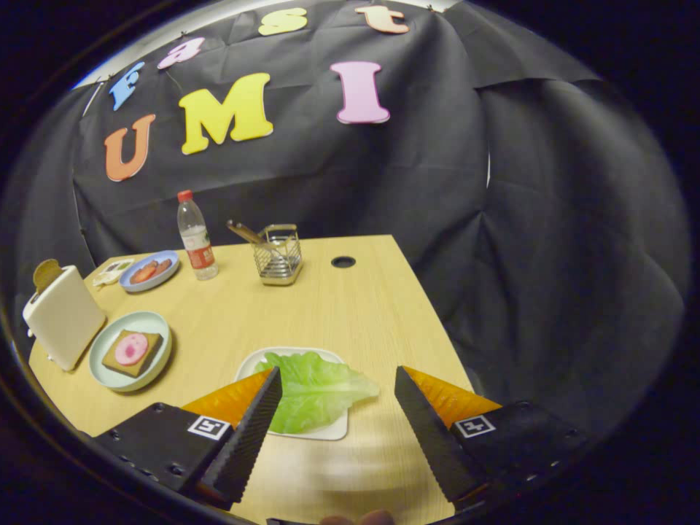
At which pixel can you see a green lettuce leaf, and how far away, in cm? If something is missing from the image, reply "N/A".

x=314, y=390, 22.7 centimetres

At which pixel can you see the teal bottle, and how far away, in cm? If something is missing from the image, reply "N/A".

N/A

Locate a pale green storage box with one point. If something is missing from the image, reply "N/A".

N/A

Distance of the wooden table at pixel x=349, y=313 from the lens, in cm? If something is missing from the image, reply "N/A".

Close to 38.1 centimetres.

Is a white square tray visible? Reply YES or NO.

YES

